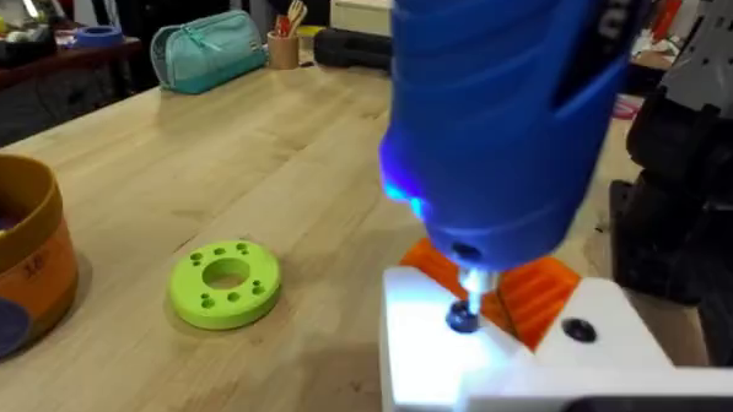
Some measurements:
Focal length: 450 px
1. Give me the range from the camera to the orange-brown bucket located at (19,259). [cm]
Approximately 28.3 cm.
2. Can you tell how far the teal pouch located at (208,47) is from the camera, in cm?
Approximately 71.5 cm.
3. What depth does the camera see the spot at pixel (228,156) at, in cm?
Approximately 56.0 cm.
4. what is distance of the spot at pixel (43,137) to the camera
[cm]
Approximately 56.4 cm.
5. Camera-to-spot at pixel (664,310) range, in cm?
Approximately 39.0 cm.
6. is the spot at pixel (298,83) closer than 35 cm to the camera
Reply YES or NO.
NO.
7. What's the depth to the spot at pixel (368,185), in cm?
Approximately 52.5 cm.
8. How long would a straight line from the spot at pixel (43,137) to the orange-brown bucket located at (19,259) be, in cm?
Approximately 36.0 cm.
